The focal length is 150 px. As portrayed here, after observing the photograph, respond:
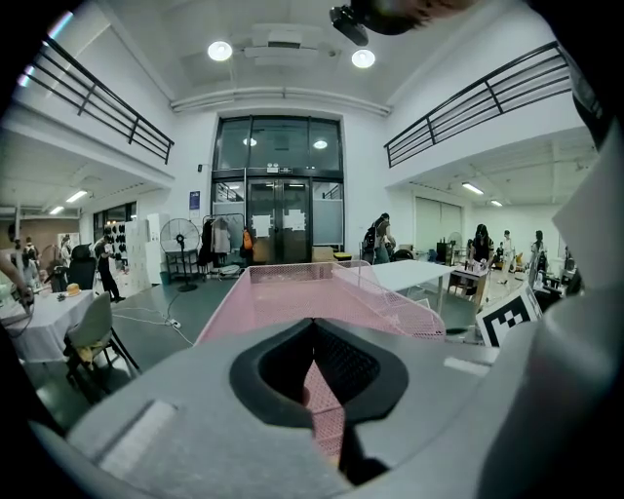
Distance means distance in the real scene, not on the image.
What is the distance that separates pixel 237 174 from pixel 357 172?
3.089 metres

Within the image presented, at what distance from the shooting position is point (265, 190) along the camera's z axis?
135.26 inches

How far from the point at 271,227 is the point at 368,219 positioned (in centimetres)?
253.5

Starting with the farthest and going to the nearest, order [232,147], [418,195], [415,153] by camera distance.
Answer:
[418,195] > [232,147] > [415,153]

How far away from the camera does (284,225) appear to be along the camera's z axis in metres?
3.621

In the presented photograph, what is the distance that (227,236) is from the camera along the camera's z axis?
3142 mm

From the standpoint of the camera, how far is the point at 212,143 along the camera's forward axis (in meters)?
2.818

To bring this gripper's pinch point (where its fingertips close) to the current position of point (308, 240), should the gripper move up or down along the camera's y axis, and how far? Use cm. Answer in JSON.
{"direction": "up", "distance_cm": 25.8}

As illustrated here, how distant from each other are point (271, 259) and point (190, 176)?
2937mm

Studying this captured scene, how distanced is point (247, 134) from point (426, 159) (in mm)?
4345

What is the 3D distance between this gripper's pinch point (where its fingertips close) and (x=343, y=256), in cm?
330.5

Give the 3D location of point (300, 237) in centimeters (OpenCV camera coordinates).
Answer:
(-27.0, -27.7, 372.8)

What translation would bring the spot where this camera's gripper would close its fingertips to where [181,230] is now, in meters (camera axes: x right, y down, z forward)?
(-2.576, -0.405, 2.244)

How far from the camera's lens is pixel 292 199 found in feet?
11.745

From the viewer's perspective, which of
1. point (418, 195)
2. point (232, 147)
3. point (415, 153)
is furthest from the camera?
point (418, 195)

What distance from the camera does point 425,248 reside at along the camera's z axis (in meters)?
4.137

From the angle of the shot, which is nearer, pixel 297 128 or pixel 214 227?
pixel 214 227

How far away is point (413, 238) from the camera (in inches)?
158.45

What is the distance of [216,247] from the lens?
114.98 inches

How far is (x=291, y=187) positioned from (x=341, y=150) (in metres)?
1.838

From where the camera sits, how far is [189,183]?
2796 mm

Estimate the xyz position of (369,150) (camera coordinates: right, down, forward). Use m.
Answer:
(1.616, -2.743, 3.526)

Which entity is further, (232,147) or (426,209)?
(426,209)

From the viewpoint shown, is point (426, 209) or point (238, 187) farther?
point (426, 209)

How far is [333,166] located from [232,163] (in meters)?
2.703

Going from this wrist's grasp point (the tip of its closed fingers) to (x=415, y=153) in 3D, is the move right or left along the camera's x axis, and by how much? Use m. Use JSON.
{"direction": "right", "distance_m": 2.344}

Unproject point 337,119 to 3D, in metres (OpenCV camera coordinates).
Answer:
(0.780, -3.803, 3.477)
